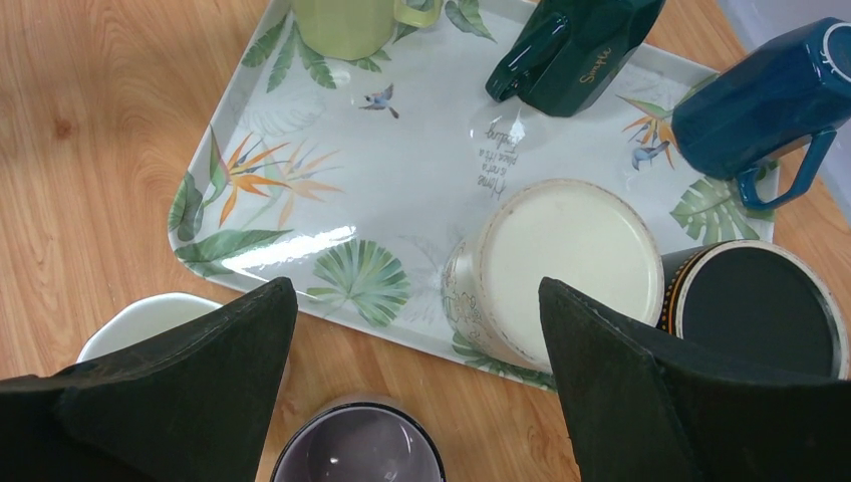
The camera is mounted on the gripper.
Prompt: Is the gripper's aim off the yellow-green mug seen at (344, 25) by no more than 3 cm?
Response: no

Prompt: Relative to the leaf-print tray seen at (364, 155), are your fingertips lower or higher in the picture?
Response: In the picture, the fingertips appear lower than the leaf-print tray seen at (364, 155).

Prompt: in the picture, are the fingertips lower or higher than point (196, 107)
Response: The fingertips are lower in the picture.

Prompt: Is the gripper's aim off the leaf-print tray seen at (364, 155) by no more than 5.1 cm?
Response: no

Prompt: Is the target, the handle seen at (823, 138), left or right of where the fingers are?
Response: Pretty sure it's right.

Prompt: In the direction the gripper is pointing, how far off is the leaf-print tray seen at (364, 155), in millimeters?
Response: Roughly 183 mm.

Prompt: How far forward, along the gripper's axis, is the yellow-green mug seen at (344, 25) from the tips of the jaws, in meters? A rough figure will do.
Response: About 0.25 m, forward only.

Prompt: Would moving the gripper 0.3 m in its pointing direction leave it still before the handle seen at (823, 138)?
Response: no

